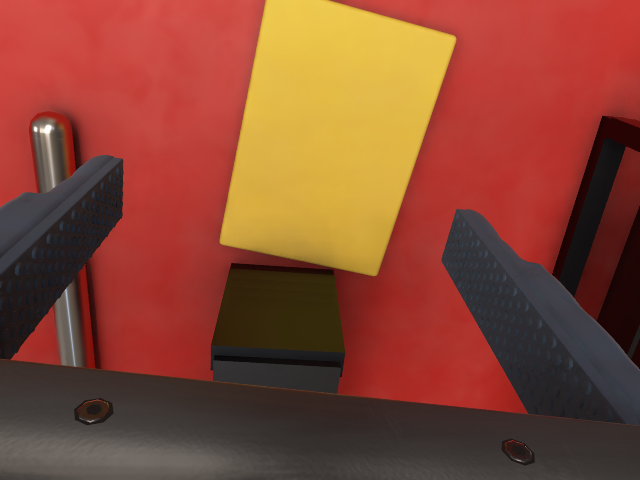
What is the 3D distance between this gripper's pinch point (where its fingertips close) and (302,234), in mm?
137

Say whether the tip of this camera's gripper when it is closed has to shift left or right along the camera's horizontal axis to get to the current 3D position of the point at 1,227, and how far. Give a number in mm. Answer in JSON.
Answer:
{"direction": "left", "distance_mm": 68}

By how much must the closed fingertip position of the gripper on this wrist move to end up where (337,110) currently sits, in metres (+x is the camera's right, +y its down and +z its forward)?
(0.022, -0.066, 0.104)

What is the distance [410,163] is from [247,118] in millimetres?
104

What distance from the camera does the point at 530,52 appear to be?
30.9 cm

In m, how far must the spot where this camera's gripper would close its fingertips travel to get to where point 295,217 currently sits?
0.132

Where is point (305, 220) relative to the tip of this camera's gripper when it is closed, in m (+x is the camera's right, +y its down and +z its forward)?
(0.002, -0.002, 0.133)

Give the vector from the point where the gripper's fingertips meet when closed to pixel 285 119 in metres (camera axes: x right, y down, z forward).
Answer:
(-0.009, -0.061, 0.105)

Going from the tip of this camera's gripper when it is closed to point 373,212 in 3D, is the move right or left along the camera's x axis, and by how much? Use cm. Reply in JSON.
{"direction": "right", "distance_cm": 4.6}

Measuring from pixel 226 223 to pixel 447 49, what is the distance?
0.558 feet

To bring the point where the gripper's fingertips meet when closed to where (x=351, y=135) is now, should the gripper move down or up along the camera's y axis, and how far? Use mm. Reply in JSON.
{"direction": "up", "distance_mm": 52}

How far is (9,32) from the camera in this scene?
0.960 feet

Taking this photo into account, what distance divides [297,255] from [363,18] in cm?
15.1

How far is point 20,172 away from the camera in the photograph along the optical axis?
0.326m

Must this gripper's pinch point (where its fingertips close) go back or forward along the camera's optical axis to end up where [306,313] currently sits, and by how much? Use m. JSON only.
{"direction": "forward", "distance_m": 0.100}

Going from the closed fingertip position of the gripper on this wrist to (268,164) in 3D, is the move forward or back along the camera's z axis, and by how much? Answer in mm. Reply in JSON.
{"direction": "forward", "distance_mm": 116}

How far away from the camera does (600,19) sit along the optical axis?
0.993ft

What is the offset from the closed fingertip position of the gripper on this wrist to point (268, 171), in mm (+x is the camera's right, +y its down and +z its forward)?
(-21, -32, 118)

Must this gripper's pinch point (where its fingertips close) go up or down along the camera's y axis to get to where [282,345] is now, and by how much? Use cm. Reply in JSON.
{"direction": "down", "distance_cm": 6.7}

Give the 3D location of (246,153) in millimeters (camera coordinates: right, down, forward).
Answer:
(-45, -53, 321)
